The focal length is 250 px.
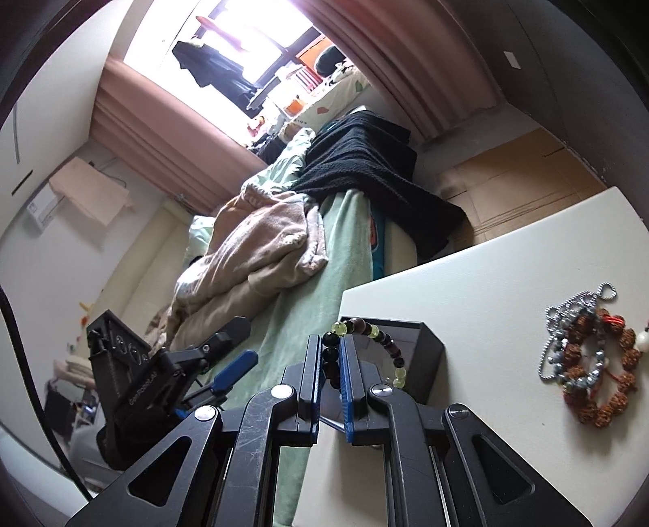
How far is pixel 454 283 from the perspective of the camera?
259 mm

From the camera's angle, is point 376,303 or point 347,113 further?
point 347,113

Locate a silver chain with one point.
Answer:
(568, 320)

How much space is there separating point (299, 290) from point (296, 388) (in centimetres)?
42.4

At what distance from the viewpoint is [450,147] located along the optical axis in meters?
1.14

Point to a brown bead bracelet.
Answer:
(600,365)

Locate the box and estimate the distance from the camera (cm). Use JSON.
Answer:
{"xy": [422, 345], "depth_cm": 19.6}

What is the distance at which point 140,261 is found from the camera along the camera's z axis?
69.32 inches

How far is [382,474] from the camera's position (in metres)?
0.19

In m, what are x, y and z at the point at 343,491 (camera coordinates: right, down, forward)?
(0.016, 0.227, 0.196)

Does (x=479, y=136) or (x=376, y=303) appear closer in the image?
(x=376, y=303)

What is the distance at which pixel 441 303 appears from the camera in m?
0.26

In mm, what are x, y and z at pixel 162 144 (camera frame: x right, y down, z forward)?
(-1359, -1102, 1493)

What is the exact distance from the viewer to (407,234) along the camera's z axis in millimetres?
767

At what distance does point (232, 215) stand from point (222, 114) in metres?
1.58

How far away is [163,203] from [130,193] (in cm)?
39.2

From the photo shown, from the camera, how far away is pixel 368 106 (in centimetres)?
121.6

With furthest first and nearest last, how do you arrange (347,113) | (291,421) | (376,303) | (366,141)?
(347,113) > (366,141) > (376,303) > (291,421)

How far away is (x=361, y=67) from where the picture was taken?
967 millimetres

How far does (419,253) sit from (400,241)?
0.17 metres
